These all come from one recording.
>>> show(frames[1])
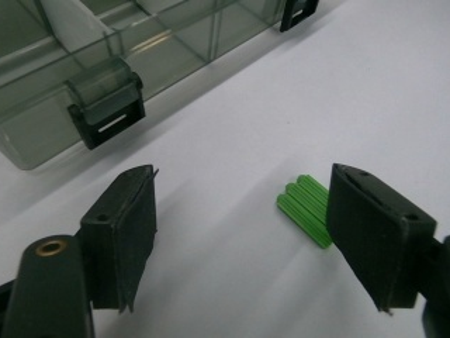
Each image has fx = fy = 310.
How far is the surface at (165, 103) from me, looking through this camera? 13.9 cm.
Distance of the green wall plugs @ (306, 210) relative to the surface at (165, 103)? 7.7 cm.
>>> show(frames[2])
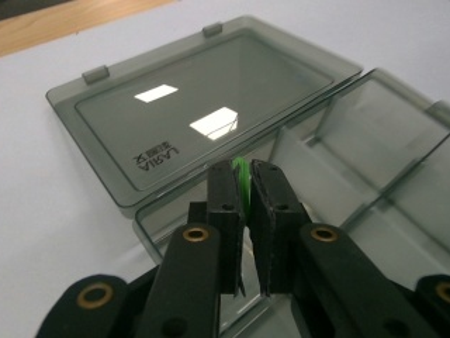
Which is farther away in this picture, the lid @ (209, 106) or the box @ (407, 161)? The lid.
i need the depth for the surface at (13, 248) 16.5 cm.
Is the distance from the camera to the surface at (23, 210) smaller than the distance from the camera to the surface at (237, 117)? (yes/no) Yes.
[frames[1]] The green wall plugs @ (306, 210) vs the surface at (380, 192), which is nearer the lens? The surface at (380, 192).
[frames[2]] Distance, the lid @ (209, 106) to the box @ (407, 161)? 13.6 cm.
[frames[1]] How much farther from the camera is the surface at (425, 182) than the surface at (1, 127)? 4.9 cm.
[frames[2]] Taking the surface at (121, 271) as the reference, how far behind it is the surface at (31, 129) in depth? 4.8 cm.
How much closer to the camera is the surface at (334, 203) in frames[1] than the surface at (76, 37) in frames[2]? 18.4 cm.
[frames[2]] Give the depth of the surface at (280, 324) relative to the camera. 15.7 cm.
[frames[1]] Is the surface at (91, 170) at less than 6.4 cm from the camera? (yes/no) No.
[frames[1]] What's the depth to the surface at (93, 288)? 6.5 cm.
